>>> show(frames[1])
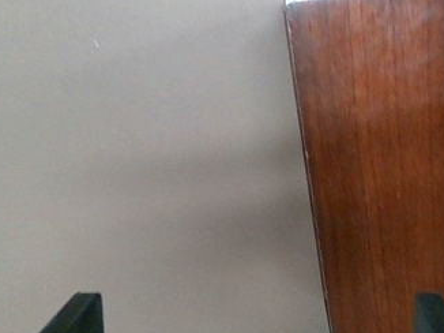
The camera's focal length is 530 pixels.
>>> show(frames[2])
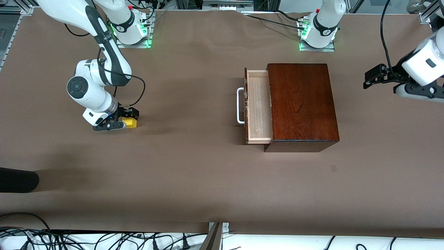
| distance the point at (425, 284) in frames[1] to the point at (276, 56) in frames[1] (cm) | 28.3 |
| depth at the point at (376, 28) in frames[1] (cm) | 34.2 |
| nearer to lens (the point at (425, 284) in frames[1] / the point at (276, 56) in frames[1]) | point at (425, 284) in frames[1] |
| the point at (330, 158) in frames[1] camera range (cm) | 36.9 |
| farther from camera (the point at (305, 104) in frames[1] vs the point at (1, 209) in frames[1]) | point at (1, 209) in frames[1] |
